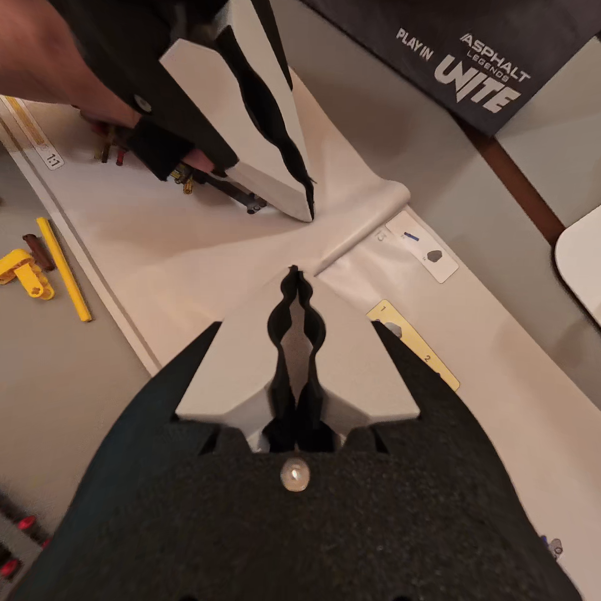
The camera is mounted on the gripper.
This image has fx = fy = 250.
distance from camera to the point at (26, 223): 15.5 cm
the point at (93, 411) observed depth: 13.9 cm
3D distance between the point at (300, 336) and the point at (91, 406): 12.2 cm
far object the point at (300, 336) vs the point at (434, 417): the point at (300, 336)
